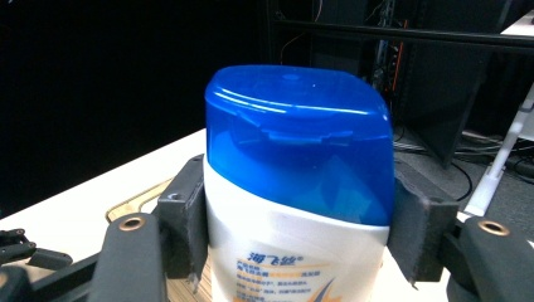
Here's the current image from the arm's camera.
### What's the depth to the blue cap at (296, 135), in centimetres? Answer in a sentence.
The depth of the blue cap at (296, 135) is 6.0 cm.

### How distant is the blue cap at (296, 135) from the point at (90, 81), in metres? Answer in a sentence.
The direct distance between the point at (90, 81) and the blue cap at (296, 135) works out to 0.852 m.

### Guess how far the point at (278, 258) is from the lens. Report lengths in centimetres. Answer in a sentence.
The depth of the point at (278, 258) is 7.0 cm.

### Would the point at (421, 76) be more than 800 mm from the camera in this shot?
Yes.

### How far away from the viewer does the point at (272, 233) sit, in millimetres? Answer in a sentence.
Measured from the camera, the point at (272, 233) is 68 mm away.

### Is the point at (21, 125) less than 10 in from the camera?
No.

